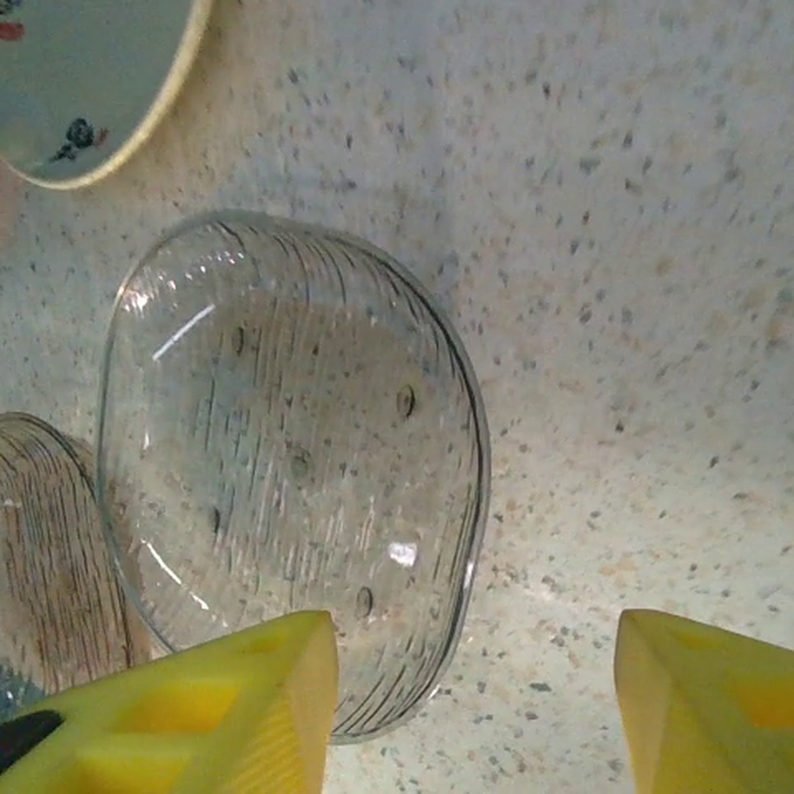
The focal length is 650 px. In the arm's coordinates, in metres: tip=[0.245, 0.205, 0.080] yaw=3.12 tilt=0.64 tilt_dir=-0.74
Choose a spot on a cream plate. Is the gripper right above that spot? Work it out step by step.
Cream plate: pixel (71, 83)
Where the gripper would land: (616, 534)
Error right in the image ≈ -0.203 m
Error up in the image ≈ 0.147 m
Image right, in the arm's axes = (cos(yaw), sin(yaw)) = (cos(3.12), sin(3.12)) = (-1.000, 0.022)
Image up, in the arm's axes = (-sin(yaw), cos(yaw)) = (-0.022, -1.000)
Move = error right * image right + error up * image up = -0.203 * (-1.000, 0.022) + 0.147 * (-0.022, -1.000) = (0.200, -0.151) m
Target = tip + move = (0.245, 0.205) + (0.200, -0.151) = (0.445, 0.054) m
Length of the move = sqrt(0.200^2 + (-0.151)^2) = 0.251 m
Lined up (within 0.02 m)? 0.251 >= 0.02, so no
